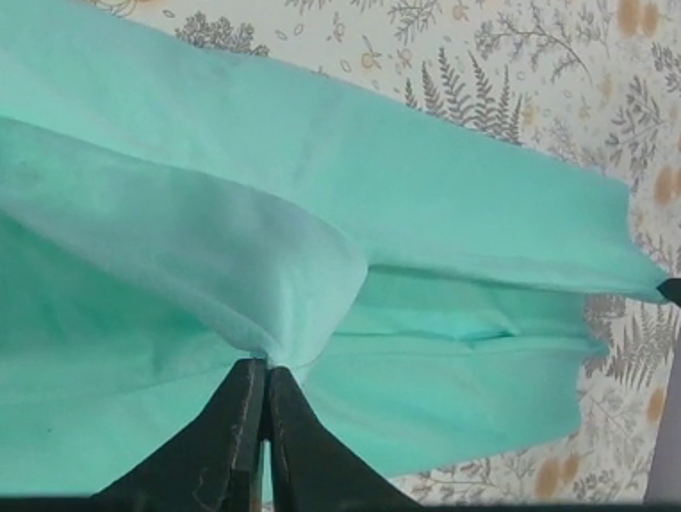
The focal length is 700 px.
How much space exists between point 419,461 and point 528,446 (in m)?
0.15

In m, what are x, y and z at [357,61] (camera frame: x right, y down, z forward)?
(0.009, -0.109, 0.401)

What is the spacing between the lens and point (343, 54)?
1.289 feet

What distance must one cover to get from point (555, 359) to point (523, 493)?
12.3 cm

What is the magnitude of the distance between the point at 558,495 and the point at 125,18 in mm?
560

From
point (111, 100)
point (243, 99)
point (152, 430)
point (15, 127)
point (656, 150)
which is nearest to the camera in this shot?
point (15, 127)

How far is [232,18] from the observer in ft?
1.11

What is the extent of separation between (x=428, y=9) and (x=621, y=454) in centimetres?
51.6

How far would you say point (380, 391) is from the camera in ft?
1.46

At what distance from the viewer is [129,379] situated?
0.30m

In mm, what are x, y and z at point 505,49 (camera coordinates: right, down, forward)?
(112, -141, 499)

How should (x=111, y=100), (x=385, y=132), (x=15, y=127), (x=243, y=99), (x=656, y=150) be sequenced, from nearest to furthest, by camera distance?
(x=15, y=127) < (x=111, y=100) < (x=243, y=99) < (x=385, y=132) < (x=656, y=150)

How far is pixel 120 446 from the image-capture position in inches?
11.70

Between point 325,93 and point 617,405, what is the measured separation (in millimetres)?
494

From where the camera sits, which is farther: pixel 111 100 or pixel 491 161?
pixel 491 161

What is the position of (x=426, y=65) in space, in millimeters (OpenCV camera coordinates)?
(52, -117, 443)

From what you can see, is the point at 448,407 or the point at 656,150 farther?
the point at 656,150

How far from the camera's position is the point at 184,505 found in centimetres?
7.1

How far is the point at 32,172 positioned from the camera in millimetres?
233

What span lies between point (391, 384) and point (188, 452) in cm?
36.9

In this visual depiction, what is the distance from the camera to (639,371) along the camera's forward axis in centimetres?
73.6

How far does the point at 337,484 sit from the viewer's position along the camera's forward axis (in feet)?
0.27
